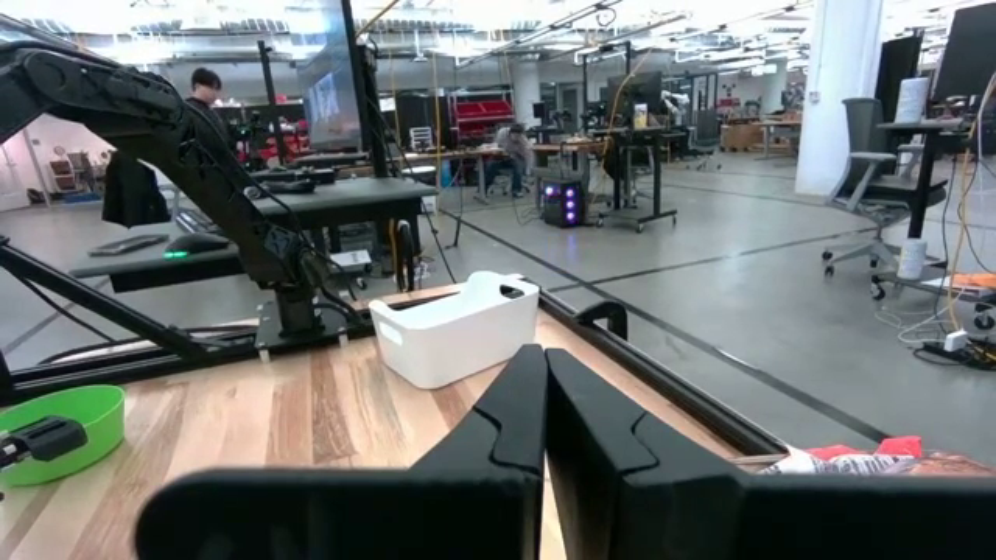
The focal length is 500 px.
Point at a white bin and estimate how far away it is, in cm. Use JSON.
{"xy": [444, 339], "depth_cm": 57.2}
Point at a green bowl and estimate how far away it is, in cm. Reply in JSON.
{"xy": [91, 405], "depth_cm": 54.2}
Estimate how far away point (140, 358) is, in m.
0.698
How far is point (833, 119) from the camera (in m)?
4.927
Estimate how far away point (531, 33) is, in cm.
526.4
